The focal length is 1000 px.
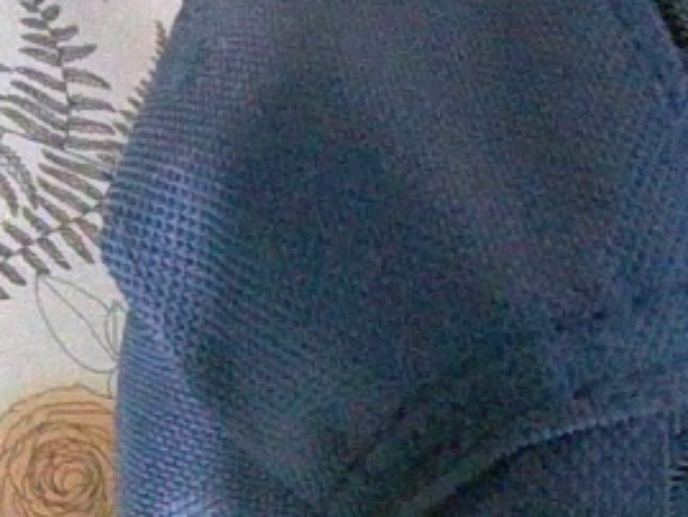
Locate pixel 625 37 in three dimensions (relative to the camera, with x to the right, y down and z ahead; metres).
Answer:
(0.022, -0.017, 0.075)

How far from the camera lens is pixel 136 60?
263mm

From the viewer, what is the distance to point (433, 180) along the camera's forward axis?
3.04 inches

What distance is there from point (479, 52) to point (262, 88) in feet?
0.063

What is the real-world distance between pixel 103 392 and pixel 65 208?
0.043m

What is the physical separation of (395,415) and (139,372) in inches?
1.46

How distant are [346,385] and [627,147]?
2.8 centimetres

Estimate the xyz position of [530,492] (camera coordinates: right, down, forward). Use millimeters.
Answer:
(13, 16, 67)

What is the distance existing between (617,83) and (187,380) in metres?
0.045

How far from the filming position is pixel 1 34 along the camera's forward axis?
0.244m

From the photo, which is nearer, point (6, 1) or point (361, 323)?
point (361, 323)

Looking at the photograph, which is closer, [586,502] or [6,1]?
[586,502]

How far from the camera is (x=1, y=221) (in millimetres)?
227

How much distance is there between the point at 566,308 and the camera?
0.228 feet

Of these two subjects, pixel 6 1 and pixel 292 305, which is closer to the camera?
pixel 292 305

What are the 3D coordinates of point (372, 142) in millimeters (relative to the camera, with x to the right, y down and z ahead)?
(2, -9, 81)

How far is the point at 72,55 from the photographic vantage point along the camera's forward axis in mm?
253

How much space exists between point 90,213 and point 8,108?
0.029m

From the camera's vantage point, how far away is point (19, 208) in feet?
0.757

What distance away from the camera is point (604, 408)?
0.067m

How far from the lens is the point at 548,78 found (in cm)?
7.6
